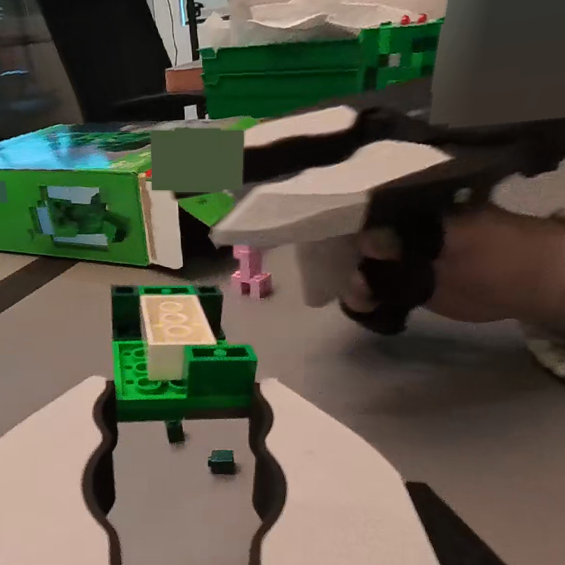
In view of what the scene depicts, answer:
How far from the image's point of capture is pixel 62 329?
36.3cm

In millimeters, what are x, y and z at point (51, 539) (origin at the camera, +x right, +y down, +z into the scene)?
(-34, 38, 69)

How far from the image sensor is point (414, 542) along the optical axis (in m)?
0.079

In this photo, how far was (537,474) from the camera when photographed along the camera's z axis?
0.235 metres

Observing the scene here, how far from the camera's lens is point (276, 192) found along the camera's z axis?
0.217 m

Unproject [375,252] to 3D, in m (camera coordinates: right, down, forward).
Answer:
(0.036, -0.009, 0.247)

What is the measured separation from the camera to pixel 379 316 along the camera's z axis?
0.285 metres

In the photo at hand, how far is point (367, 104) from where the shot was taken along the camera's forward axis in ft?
0.939

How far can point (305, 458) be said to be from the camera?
9.7 centimetres

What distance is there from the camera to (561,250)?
28.7 cm

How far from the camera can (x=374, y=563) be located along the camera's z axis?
74mm
